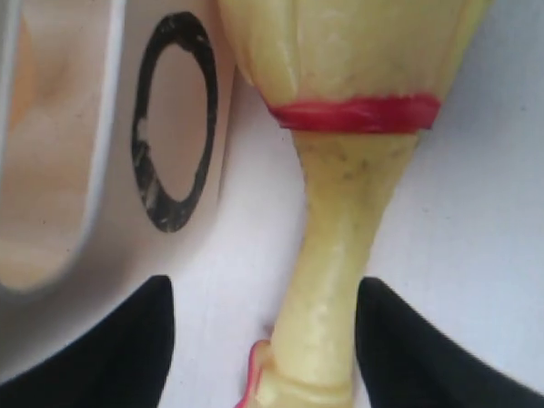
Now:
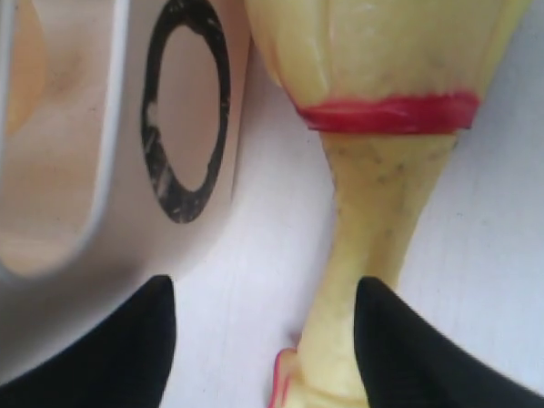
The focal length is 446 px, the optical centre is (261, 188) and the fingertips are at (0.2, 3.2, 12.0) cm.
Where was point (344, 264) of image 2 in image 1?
[313, 256]
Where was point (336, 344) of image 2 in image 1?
[305, 333]
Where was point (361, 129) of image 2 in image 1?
[328, 128]
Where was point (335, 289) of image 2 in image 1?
[304, 280]
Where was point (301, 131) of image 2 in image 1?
[275, 131]
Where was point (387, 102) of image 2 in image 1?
[352, 103]
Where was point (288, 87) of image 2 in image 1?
[260, 88]
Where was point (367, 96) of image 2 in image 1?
[333, 96]
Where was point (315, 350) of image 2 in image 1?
[286, 340]
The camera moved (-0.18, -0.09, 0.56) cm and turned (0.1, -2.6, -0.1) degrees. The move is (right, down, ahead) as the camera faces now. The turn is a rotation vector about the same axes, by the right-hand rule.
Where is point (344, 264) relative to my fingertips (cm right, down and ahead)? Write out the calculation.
Match in image 1: (313, 256)
Lens distortion: small
Corrected for the turn = (313, 256) rotated by (-0.1, 2.6, 0.1) degrees = (334, 257)
Disparity in x = 334 − 344 = -10 px
Pixels from centre = 334 − 261 = 73 px
Depth = (focal length × move right − pixels from centre × move ahead) ÷ disparity = (446 × (-0.18) − 73 × 0.56) ÷ (-10) = (-80.28 − 40.88) ÷ (-10) = -121.16 ÷ (-10) = 12.1 cm
Right of the camera = (x − centre x) × depth ÷ focal length = (344 − 261) × 12.1 ÷ 446 = 2.3 cm
Down from the camera = (y − centre y) × depth ÷ focal length = (264 − 188) × 12.1 ÷ 446 = 2.1 cm
From the fingertips = (right, down, depth) − fingertips = (2.3, 2.1, 12.1) − (0.2, 3.2, 12.0) = (2.1, -1.1, 0.1) cm
Between the fingers? maybe
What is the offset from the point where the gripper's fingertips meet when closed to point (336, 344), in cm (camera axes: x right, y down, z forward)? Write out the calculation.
Match in image 1: (305, 333)
Lens distortion: small, but the parallax is too slight for a reliable depth
Depth ≈ 13.5 cm
Right of the camera = (x − centre x) × depth ÷ focal length = (336 − 261) × 13.5 ÷ 446 = 2.3 cm
Down from the camera = (y − centre y) × depth ÷ focal length = (344 − 188) × 13.5 ÷ 446 = 4.7 cm
From the fingertips = (right, down, depth) − fingertips = (2.3, 4.7, 13.5) − (0.2, 3.2, 12.0) = (2.1, 1.5, 1.5) cm
Between the fingers? no
